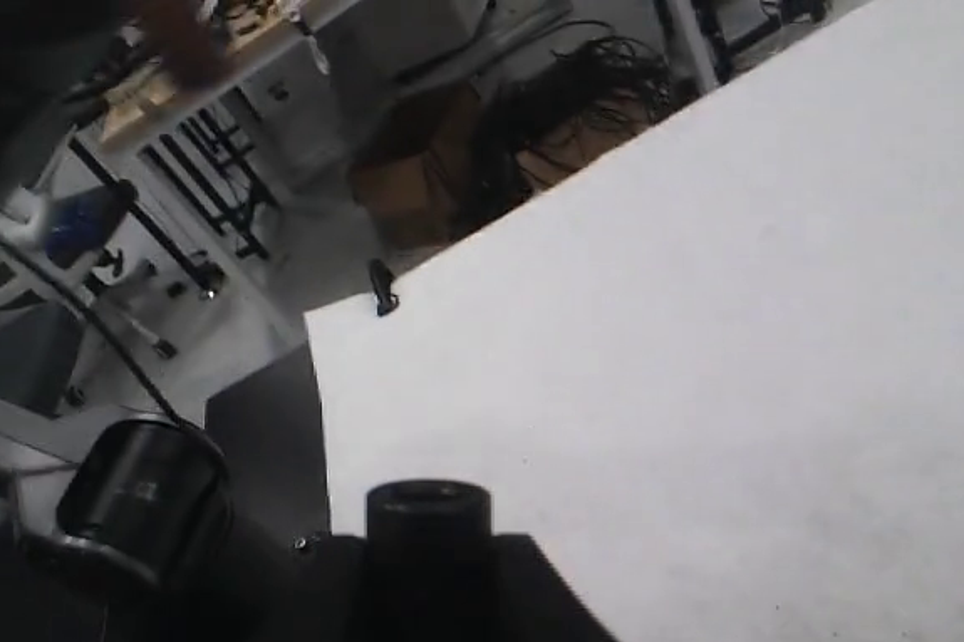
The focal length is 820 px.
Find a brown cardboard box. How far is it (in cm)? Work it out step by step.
Position in the image: (411, 175)
Edge pixels: (389, 243), (436, 89)
Apparent size = sqrt((436 - 389)^2 + (243 - 89)^2) = 161 px
Actual size ≈ 44.9 cm
Depth = focal length * actual size / apparent size = 820 * 44.9 / 161 = 228.7 cm
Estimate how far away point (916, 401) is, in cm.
42.4
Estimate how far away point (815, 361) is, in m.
0.472
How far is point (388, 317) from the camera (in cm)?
73.4
